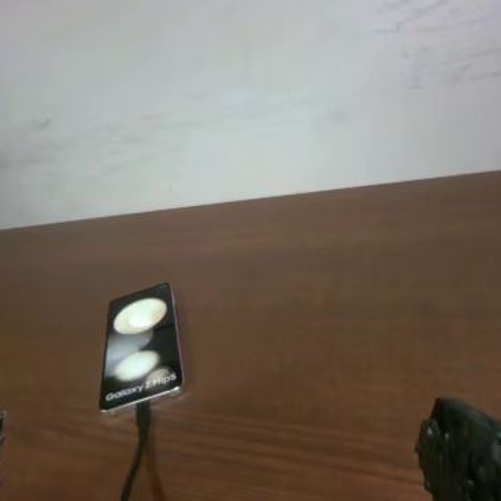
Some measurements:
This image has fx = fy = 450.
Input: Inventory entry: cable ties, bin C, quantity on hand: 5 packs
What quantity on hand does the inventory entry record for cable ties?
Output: 5 packs
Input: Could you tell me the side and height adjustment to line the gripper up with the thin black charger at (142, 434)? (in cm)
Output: Left by 5.4 cm and down by 19.0 cm
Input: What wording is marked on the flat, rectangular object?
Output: Galaxy Z Flip5
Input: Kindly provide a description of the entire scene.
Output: A brown surface with a wood-like grain extends to a pale wall marked by faint smudges. On the left side lies a glossy black rectangular object with bright reflections and a dark cable extending from its lower end. Part of a dark, rough-textured shape is visible at the lower right edge.
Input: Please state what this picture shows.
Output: The picture shows a flat, black, rectangular object with a dark cable at its lower end, resting on a brown surface in front of a pale wall.
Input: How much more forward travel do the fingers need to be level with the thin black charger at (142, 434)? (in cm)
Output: 17.2 cm
